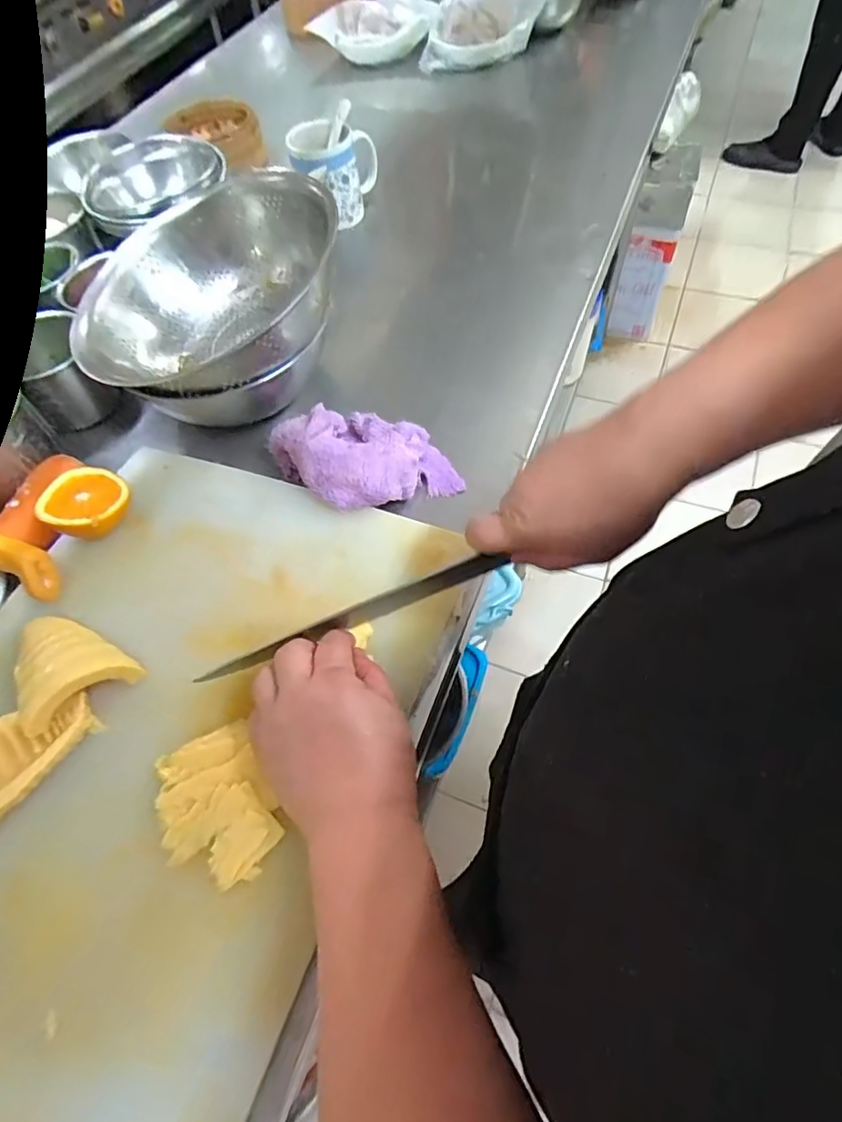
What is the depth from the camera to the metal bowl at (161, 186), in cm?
67.7
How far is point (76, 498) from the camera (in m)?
0.463
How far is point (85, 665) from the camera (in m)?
0.390
